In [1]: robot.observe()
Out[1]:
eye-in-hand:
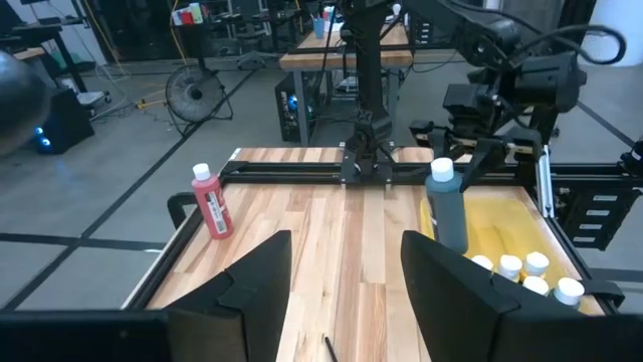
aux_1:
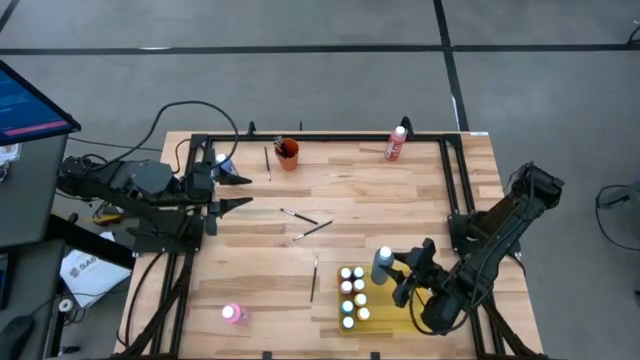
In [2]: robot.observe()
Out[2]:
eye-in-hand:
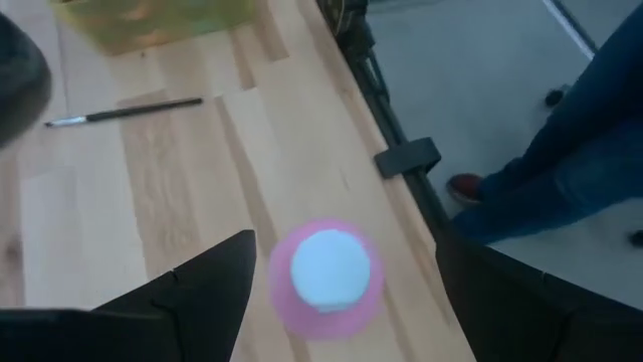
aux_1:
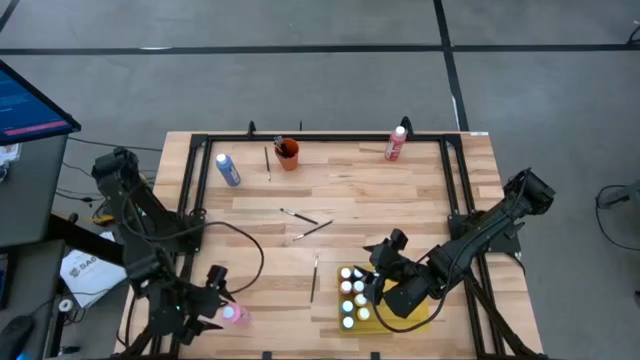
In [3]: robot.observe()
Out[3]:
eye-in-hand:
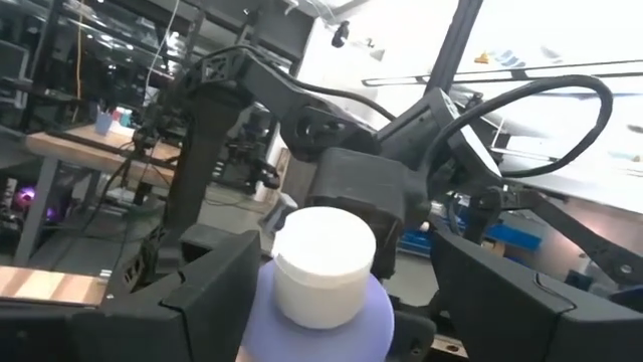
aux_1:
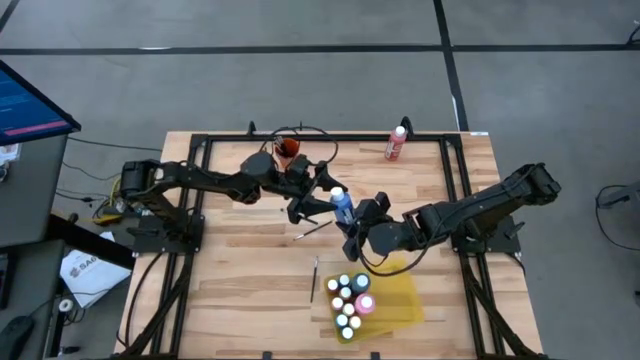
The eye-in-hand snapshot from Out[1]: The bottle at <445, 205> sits 39cm from the gripper's fingertips.
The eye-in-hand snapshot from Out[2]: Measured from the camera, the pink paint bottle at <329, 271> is 11cm away.
